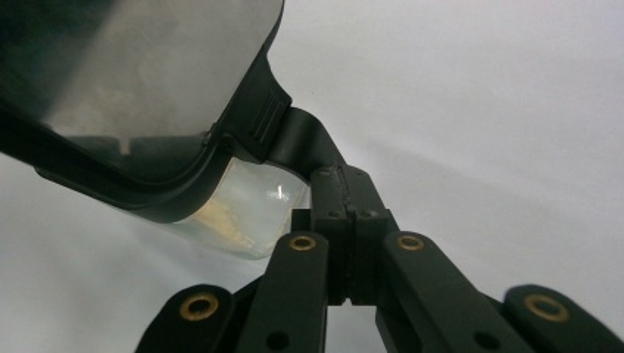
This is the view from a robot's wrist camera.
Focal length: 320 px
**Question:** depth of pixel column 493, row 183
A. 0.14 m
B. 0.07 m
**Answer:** A.

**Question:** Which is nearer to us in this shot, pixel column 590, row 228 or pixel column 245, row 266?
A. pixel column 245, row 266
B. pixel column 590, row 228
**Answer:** B.

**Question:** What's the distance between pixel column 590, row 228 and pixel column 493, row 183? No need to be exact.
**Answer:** 0.04 m

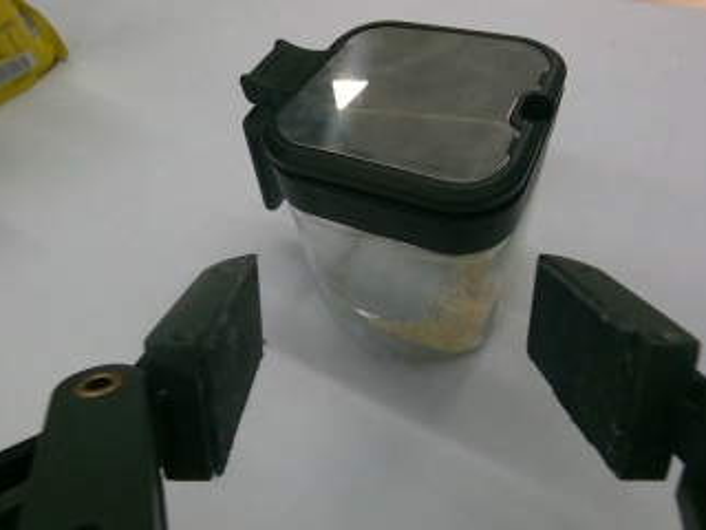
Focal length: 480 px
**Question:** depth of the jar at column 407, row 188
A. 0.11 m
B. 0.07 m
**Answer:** A.

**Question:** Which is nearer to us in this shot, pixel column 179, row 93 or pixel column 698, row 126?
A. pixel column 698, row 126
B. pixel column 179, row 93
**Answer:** A.

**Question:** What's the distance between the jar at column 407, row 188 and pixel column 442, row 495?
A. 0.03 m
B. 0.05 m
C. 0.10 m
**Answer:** C.

